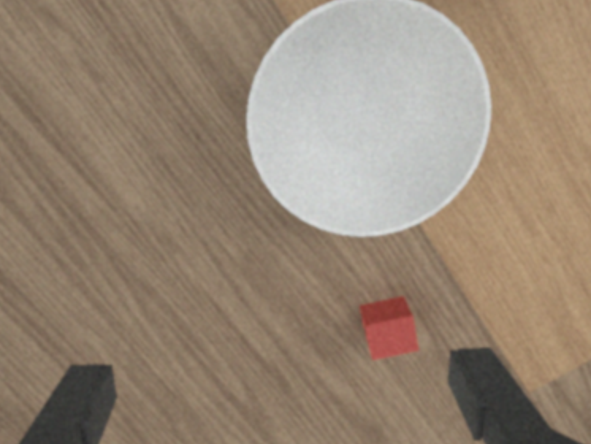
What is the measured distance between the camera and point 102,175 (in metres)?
0.46

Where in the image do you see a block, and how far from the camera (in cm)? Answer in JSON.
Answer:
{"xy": [388, 327], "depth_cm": 48.1}

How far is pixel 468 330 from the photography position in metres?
0.53

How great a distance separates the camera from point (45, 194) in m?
0.46

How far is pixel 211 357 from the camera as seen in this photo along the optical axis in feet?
1.73

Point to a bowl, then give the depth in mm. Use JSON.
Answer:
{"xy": [368, 114], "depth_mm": 440}

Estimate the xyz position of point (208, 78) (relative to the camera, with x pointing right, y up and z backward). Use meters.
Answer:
(-0.070, 0.115, -0.431)

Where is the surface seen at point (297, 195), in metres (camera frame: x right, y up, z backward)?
(0.001, 0.020, -0.418)

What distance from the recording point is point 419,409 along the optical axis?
0.56 meters

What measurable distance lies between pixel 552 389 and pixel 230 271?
342 millimetres

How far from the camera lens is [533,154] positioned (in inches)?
18.17

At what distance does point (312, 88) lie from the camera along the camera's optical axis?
0.43 metres

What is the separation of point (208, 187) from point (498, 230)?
0.845ft

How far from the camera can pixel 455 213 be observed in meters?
0.48
